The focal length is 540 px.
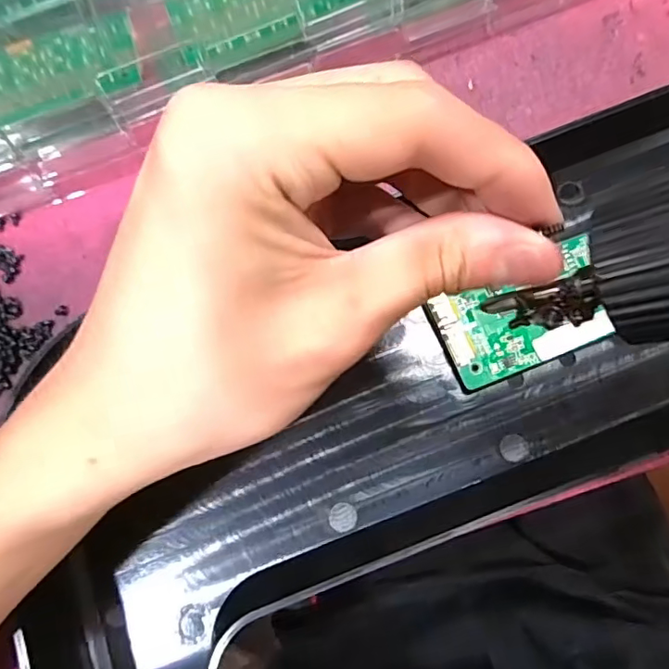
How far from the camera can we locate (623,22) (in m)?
0.291

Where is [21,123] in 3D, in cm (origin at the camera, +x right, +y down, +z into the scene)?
(-16.0, -10.8, 27.3)

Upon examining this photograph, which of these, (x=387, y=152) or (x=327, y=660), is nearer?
(x=387, y=152)

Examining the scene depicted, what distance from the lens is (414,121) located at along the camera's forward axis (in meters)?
0.104

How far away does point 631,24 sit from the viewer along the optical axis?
291mm

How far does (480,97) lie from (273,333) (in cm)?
23.2

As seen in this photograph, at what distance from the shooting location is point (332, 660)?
399mm

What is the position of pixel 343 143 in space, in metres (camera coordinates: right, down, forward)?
(0.002, -0.036, 0.102)

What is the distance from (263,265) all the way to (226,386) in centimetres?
2.7

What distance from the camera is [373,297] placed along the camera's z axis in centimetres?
12.2

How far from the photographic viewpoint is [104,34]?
0.276 meters

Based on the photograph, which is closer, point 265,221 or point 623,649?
point 265,221

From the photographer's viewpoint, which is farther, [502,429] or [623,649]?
[623,649]

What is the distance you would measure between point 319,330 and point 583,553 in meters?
0.364

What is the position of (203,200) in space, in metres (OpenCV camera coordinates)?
(-0.024, -0.025, 0.100)

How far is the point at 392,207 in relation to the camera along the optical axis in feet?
0.506

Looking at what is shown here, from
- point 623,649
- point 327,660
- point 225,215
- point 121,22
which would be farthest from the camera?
point 327,660

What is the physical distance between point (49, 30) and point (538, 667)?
0.465 m

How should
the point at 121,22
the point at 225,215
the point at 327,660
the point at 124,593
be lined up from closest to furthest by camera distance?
the point at 225,215, the point at 124,593, the point at 121,22, the point at 327,660

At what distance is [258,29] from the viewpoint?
0.280 metres

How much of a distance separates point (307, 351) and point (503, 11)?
274mm

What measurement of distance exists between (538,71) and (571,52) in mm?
20

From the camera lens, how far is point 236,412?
12.0 centimetres
